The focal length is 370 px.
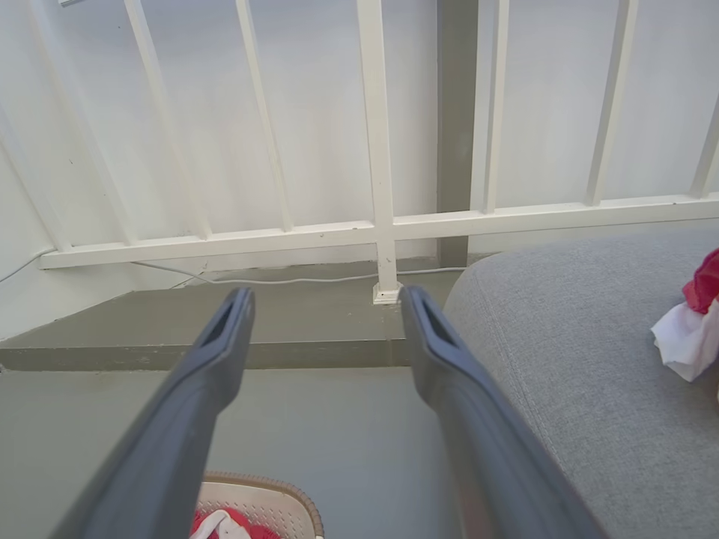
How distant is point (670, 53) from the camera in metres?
0.799

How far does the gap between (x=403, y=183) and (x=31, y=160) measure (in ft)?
2.952

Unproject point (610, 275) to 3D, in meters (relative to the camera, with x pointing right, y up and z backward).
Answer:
(0.238, -0.005, -0.376)

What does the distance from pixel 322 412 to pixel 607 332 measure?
499 mm

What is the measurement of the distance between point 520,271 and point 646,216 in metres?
0.484

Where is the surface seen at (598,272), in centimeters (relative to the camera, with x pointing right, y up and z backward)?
(23.2, -0.3, -38.5)

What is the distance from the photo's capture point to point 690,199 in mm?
724

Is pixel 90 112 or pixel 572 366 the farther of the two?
pixel 90 112

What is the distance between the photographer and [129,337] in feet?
2.641

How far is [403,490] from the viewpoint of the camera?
1.803ft

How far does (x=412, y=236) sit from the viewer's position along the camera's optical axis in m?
0.768

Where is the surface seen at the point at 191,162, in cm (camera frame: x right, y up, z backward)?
(-45.5, 29.1, -95.0)

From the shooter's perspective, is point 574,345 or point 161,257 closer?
point 574,345

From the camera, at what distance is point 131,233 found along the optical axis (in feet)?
2.620

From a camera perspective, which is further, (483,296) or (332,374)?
(332,374)

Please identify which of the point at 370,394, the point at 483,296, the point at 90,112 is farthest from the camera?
the point at 90,112

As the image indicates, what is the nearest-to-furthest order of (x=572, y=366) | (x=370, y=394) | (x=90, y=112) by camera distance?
(x=572, y=366)
(x=370, y=394)
(x=90, y=112)

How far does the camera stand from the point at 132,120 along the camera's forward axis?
869 millimetres

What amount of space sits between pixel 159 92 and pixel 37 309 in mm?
678

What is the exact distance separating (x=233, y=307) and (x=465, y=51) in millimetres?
854

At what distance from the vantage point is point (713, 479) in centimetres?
20.9

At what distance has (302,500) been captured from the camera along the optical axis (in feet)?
1.327

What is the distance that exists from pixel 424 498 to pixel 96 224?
0.966m
